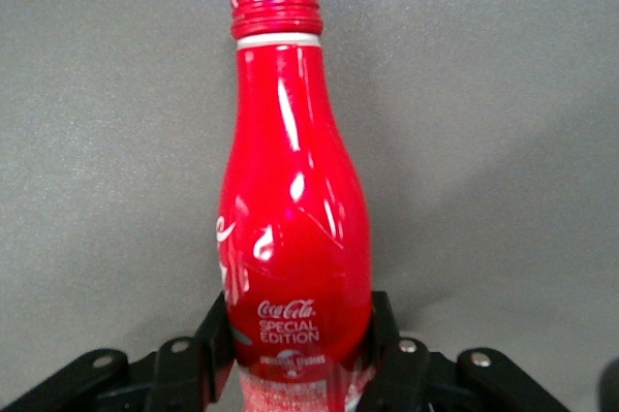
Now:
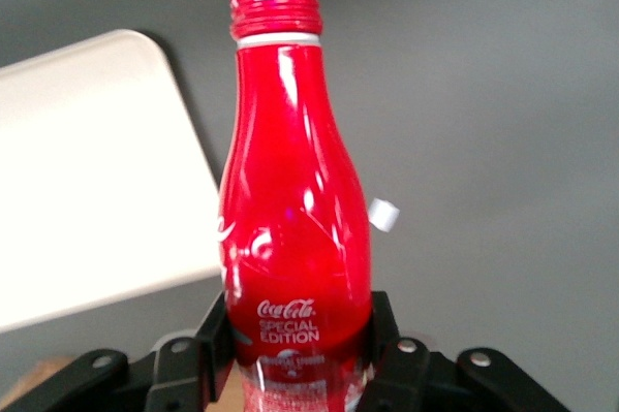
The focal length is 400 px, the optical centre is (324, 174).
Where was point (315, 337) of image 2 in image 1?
moved
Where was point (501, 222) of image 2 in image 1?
[616, 239]
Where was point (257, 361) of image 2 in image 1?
moved
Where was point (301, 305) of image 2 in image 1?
moved
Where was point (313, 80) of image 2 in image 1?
moved
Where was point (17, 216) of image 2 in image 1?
out of view
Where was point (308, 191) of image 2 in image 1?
moved
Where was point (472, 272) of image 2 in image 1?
[569, 378]
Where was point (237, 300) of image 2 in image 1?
on the gripper
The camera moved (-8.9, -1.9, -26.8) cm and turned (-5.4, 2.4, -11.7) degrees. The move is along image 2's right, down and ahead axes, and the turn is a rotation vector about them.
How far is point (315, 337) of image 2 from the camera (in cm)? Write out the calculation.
In image 1: it moved, so can't triangulate
Estimated depth ≈ 12.0 cm
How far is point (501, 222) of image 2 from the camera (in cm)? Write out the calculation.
In image 1: (616, 239)
Lens distortion: small
Without the rotation = (616, 239) rotated by (5.4, -2.4, 11.7) degrees = (572, 253)
Shift in x = 572 − 501 = 71 px
Pixels from centre = 572 − 324 = 248 px
Depth = (focal length × move right − pixels from centre × move ahead) / shift = (400 × (-8.9) − 248 × (-26.8)) / 71 = (-3560 − (-6646.4)) / 71 = 3086.4 / 71 = 43.5 cm
